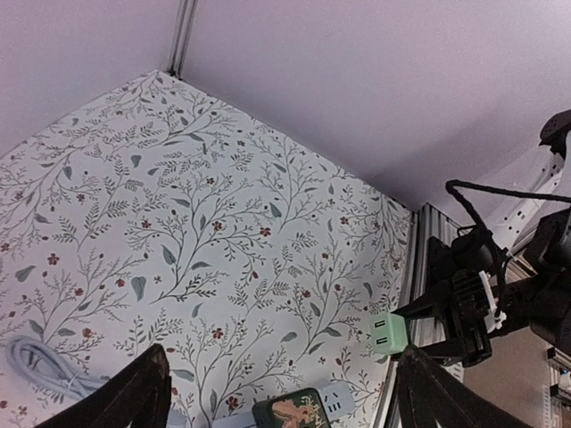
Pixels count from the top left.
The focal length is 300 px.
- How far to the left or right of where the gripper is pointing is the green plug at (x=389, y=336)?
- 4.0 in right.
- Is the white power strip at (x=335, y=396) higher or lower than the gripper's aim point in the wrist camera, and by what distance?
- 9.9 in down.
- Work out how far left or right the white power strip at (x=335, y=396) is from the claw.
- 2.5 in right.
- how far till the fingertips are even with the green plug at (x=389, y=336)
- 5.0 in.
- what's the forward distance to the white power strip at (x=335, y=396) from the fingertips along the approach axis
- 5.2 in.
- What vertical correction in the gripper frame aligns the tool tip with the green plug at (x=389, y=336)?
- 5.3 in down.
